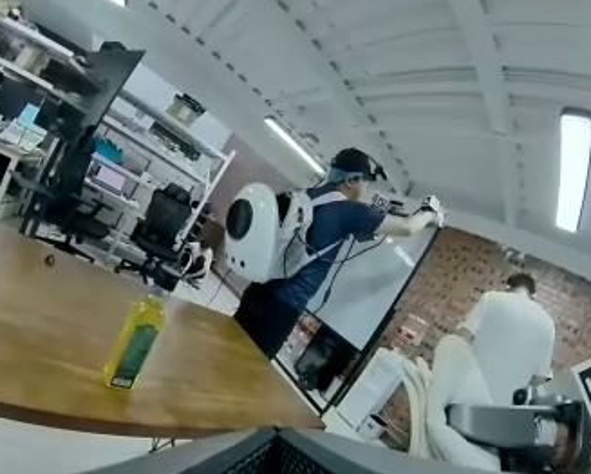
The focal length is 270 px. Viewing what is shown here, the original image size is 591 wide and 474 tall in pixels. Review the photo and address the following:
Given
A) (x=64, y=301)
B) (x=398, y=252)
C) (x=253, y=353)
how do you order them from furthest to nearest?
1. (x=398, y=252)
2. (x=253, y=353)
3. (x=64, y=301)

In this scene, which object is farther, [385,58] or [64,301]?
[385,58]

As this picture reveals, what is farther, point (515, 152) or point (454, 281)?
point (454, 281)

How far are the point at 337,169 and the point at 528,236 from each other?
104.31 inches

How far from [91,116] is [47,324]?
5.455 feet

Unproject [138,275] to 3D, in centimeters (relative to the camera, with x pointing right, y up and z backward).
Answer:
(-179.3, -38.9, -281.7)

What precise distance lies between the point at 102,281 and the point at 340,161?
3.695 feet

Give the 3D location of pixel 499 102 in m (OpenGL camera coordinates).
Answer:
(1.407, 0.996, -1.657)

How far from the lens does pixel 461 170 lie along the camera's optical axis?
2.864 meters

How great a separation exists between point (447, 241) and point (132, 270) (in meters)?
3.662

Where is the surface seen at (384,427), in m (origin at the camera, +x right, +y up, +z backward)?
(0.946, -1.894, -2.283)

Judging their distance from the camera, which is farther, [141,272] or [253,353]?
[141,272]

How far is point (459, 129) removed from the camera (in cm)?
233.6

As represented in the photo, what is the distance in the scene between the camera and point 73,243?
94.39 inches

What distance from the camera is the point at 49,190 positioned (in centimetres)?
158.2

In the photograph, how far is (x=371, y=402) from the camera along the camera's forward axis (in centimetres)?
229.6

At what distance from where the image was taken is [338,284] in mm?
1787

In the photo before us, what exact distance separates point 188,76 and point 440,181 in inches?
142.87

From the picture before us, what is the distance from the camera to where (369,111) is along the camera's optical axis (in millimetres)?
2952

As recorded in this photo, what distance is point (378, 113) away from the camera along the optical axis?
9.509ft

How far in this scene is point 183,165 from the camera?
3396 mm

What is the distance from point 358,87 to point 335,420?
131.84 inches

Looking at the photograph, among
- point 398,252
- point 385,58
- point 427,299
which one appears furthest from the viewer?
point 427,299
